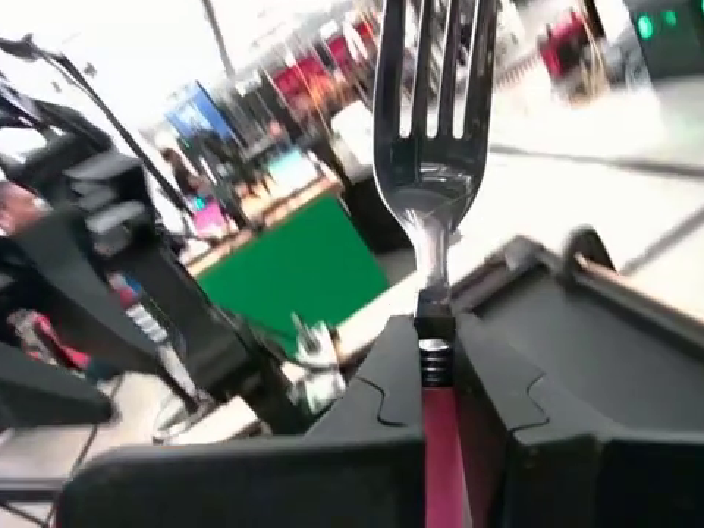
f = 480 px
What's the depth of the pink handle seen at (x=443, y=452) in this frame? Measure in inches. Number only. 3.6
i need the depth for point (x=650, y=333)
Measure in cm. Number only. 40.1
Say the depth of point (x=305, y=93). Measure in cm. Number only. 454.0
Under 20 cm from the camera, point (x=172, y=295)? No.
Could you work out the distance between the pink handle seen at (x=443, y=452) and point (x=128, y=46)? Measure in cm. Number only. 476.9
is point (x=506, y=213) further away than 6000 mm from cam No.
